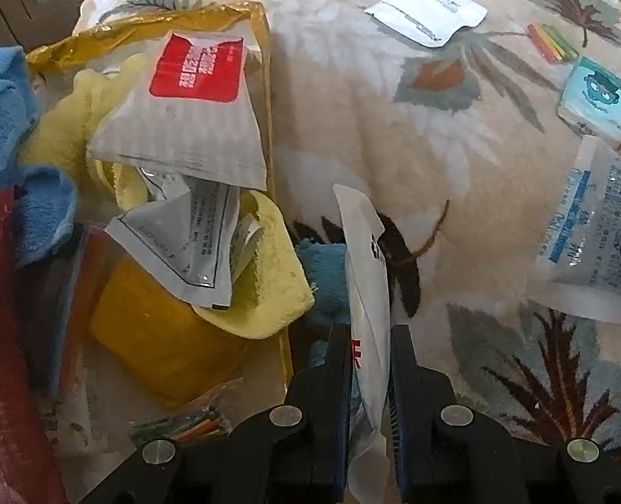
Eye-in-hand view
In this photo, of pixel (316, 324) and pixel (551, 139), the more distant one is pixel (551, 139).
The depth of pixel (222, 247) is 0.168 metres.
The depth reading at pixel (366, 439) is 0.098 metres.
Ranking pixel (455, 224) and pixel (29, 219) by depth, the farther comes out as pixel (455, 224).
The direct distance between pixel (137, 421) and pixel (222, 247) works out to 0.091 metres.
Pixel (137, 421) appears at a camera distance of 0.168 metres.
